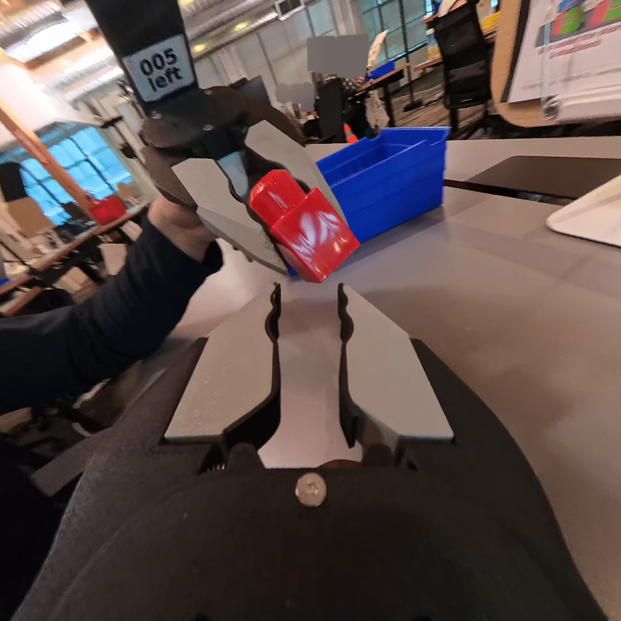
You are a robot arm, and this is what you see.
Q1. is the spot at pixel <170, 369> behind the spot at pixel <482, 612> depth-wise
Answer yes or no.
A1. Yes.

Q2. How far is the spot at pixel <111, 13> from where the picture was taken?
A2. In this image, the depth of the spot at pixel <111, 13> is roughly 13.2 centimeters.

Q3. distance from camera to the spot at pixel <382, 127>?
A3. Along the camera's viewing axis, the spot at pixel <382, 127> is 375.3 centimeters out.

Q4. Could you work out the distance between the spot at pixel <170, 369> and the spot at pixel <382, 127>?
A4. As the crow flies, the spot at pixel <170, 369> to the spot at pixel <382, 127> is 466.1 centimeters.

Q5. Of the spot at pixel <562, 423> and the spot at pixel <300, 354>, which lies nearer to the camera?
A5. For the spot at pixel <562, 423> versus the spot at pixel <300, 354>, closer to the camera is the spot at pixel <562, 423>.

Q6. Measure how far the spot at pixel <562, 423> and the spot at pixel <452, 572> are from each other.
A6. The straight-line distance between the spot at pixel <562, 423> and the spot at pixel <452, 572> is 17.8 centimeters.

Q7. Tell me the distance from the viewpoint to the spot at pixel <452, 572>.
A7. From where the picture was taken, the spot at pixel <452, 572> is about 4.0 centimeters away.

